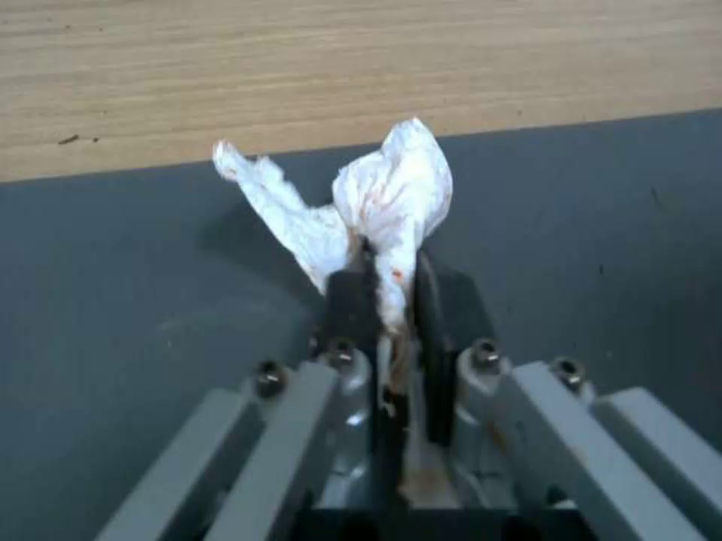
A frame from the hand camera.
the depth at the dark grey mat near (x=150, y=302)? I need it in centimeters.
11.5
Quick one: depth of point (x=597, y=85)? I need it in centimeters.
18.9
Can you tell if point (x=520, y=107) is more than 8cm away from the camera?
Yep
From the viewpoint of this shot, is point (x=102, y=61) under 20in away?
Yep
